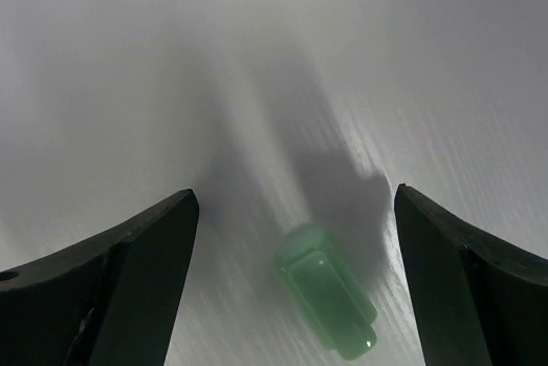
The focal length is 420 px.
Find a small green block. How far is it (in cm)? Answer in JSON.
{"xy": [332, 299], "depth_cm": 14.1}
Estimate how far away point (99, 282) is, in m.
0.082
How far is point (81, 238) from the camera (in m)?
0.143
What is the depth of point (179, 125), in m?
0.145
